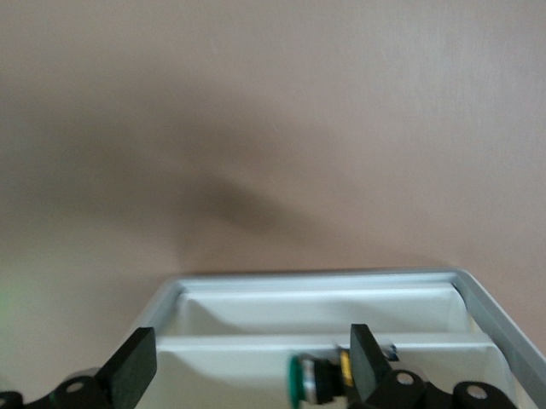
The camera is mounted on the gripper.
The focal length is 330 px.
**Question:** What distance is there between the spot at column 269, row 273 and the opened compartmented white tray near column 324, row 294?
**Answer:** Approximately 0.058 m.

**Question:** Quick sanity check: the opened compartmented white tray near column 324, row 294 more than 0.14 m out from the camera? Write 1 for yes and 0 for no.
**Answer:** 1

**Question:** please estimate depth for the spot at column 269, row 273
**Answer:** Approximately 0.326 m.

